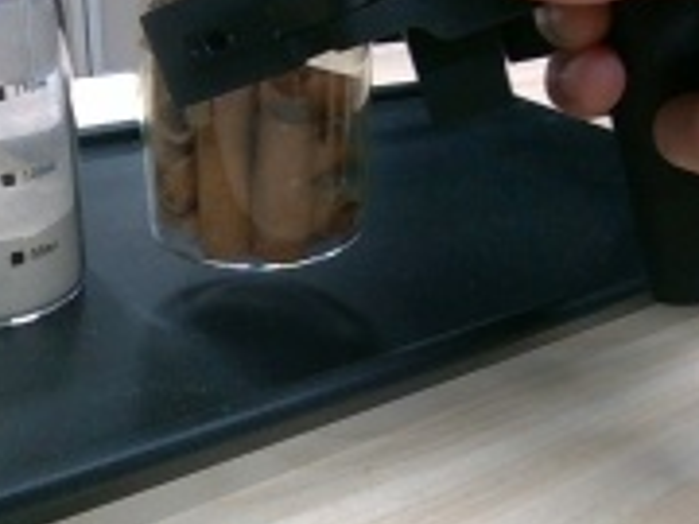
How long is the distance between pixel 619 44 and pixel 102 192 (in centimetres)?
20.6

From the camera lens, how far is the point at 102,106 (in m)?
0.455

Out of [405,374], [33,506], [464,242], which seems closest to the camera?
[33,506]

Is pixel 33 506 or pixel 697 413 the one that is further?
pixel 697 413

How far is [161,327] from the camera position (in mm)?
242

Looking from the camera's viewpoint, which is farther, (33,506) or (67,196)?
(67,196)

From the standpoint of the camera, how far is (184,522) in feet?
0.587

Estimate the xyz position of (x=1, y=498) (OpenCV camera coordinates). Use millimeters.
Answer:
(-73, 50, 169)

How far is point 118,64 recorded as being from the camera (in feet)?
5.690

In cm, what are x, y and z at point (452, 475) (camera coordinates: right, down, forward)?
(2.5, 5.2, 20.3)

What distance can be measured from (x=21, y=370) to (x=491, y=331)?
13.3 centimetres

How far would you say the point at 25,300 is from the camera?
23.6cm

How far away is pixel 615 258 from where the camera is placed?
309 mm

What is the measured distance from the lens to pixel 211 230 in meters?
0.259

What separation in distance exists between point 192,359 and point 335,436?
0.046m

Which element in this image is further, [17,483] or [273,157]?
[273,157]

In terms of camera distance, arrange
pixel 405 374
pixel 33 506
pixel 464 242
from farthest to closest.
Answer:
pixel 464 242, pixel 405 374, pixel 33 506

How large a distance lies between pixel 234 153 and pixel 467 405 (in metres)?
0.099

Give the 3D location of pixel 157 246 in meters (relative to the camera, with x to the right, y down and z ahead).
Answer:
(-0.066, -0.005, 0.289)

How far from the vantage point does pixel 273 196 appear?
10.07 inches

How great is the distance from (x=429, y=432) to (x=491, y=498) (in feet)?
0.084

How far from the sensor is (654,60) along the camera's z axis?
0.197 metres

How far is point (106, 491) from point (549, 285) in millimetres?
163
